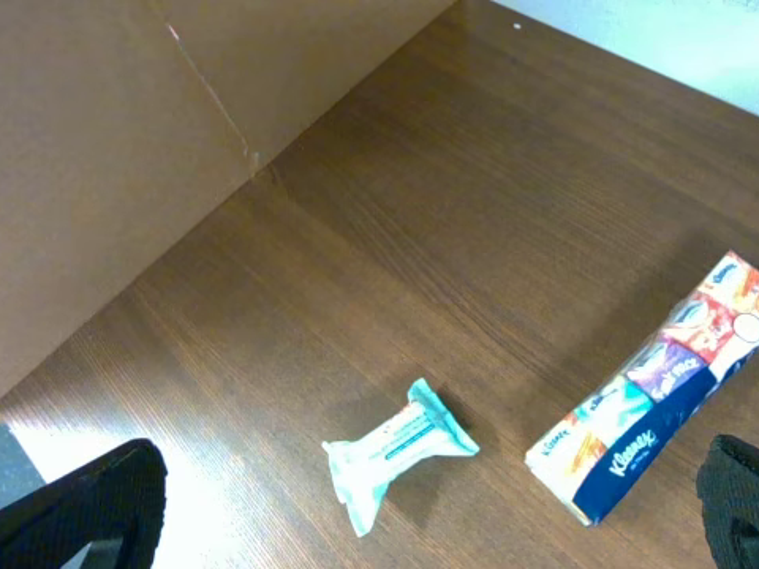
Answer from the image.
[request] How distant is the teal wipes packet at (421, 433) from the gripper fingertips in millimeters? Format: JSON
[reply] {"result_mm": 355}
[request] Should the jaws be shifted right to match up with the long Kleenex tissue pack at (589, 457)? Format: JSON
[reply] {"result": true}
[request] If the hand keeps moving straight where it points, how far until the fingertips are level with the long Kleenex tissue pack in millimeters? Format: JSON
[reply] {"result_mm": 232}
